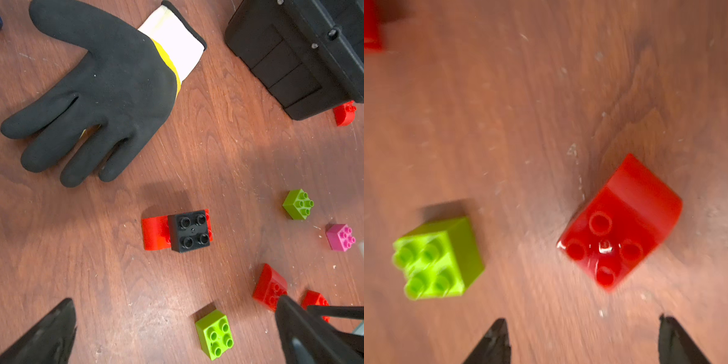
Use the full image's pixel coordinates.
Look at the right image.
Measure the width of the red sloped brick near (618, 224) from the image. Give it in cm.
about 3.1 cm
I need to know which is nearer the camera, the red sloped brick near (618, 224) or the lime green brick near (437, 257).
the red sloped brick
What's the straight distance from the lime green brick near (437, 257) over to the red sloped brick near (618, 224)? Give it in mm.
about 91 mm
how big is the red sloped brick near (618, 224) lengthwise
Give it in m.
about 0.048 m
